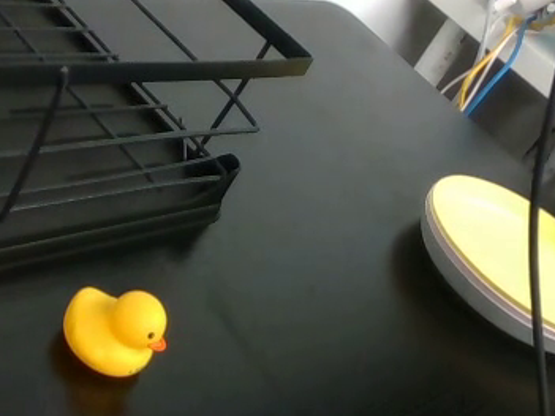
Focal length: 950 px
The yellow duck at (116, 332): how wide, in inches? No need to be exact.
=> 2
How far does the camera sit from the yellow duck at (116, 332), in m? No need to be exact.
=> 0.50
